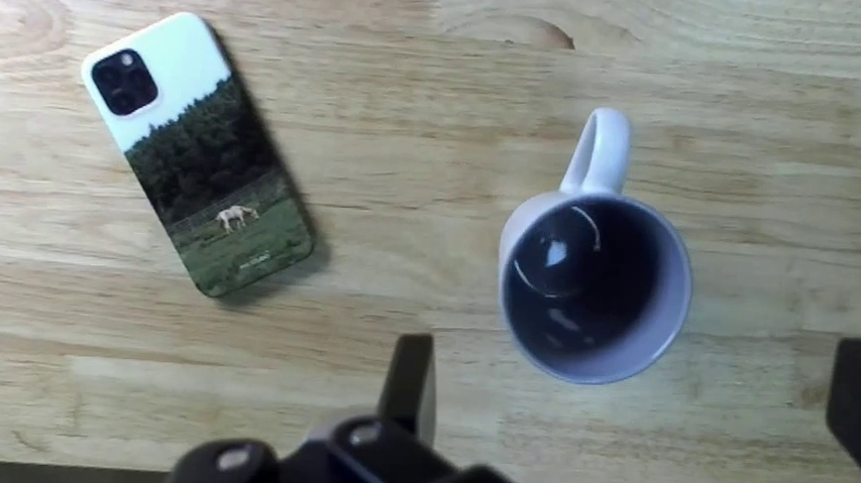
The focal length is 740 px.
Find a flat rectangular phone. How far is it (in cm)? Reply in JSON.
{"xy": [202, 156], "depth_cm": 41.4}
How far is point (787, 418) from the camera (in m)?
0.475
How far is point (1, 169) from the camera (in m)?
0.418
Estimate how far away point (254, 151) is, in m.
0.416
